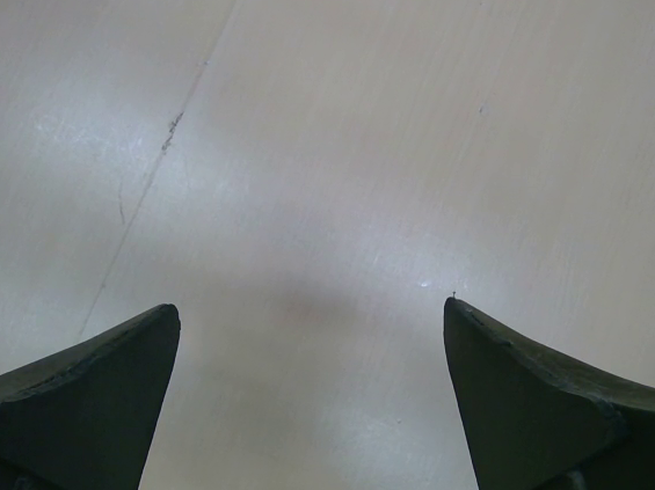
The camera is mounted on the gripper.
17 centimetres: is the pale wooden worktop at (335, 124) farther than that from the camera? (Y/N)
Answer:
Y
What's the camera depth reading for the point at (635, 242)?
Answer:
25.4 centimetres
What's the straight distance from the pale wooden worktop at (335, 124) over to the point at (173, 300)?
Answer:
11.8 centimetres
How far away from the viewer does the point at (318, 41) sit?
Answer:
23.5 centimetres
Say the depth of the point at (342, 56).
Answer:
23.6 centimetres
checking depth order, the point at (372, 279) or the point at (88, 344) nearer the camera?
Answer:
The point at (88, 344)
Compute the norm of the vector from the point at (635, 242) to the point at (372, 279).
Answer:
15.2 centimetres
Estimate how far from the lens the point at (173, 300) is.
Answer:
21.7 centimetres
